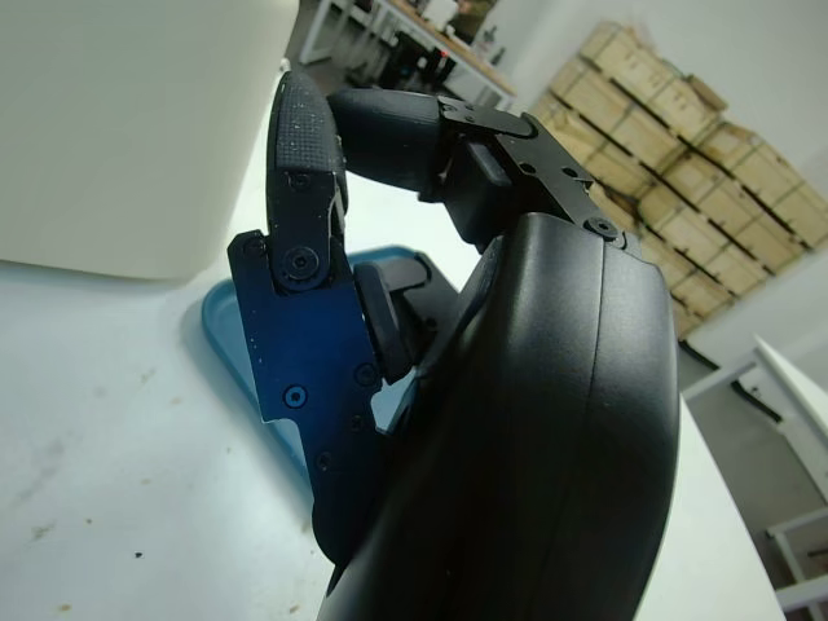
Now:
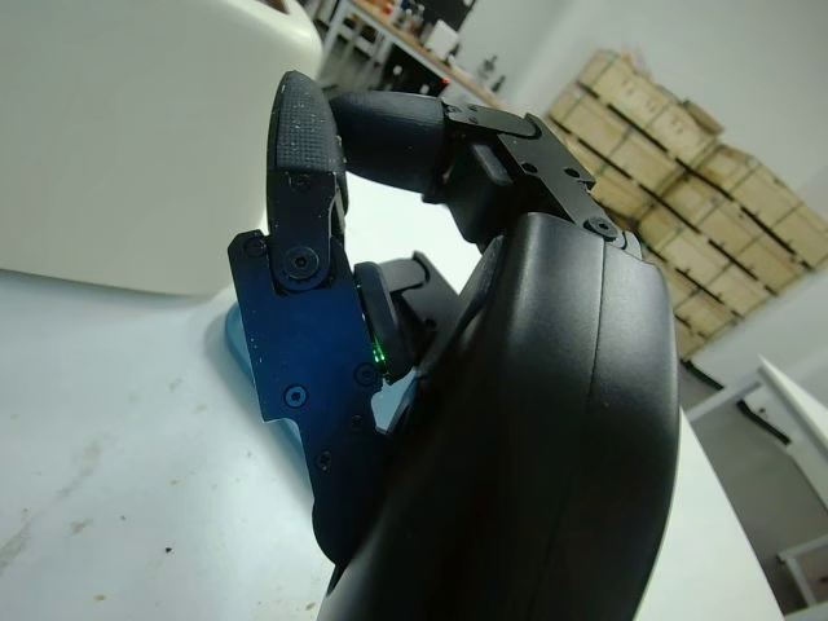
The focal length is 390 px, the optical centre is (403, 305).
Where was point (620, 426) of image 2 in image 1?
on the gripper
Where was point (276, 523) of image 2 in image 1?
[257, 522]
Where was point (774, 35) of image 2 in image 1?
[780, 8]
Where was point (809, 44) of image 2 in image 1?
[815, 19]
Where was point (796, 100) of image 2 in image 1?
[800, 76]
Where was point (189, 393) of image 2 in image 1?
[162, 386]
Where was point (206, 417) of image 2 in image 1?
[181, 411]
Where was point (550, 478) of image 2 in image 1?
on the gripper
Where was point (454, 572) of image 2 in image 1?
on the gripper
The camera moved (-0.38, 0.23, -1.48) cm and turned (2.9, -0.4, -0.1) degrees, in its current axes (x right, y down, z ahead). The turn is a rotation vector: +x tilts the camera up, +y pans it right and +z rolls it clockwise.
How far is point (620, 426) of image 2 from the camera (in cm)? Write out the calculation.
Match in image 1: it moves with the camera, so can't triangulate
Depth by eye ≈ 5.5 cm
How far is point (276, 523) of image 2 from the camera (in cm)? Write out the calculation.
Match in image 1: (257, 522)
Lens distortion: small
Corrected for the turn = (257, 522) rotated by (-2.9, 0.4, 0.1) degrees = (255, 548)
Parallax in y = 548 - 523 = 25 px
Pixels from centre = 548 - 305 = 243 px
Depth = (focal length * move down - pixels from centre * move ahead) / parallax = (390 * 0.23 - 243 * (-1.48)) / 25 = (89.7 - (-359.64)) / 25 = 449.34 / 25 = 18.0 cm
